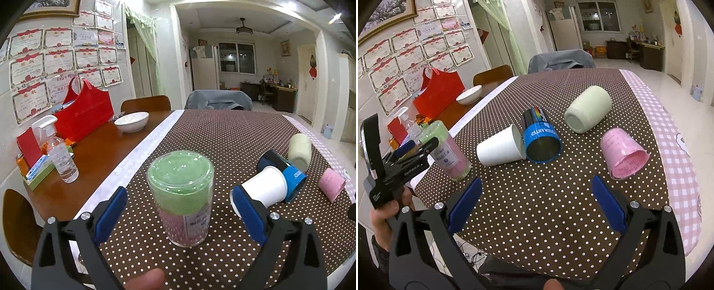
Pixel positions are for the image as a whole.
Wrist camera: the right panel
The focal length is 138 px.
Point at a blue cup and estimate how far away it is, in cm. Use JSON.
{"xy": [542, 138], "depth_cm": 23.2}
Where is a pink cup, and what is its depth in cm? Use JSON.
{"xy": [623, 152], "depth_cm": 16.7}
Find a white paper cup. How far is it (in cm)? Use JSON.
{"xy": [498, 152], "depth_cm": 24.8}
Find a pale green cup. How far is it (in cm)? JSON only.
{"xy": [589, 109], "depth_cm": 25.8}
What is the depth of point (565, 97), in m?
0.443
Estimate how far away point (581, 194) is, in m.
0.196
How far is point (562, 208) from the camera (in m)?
0.186
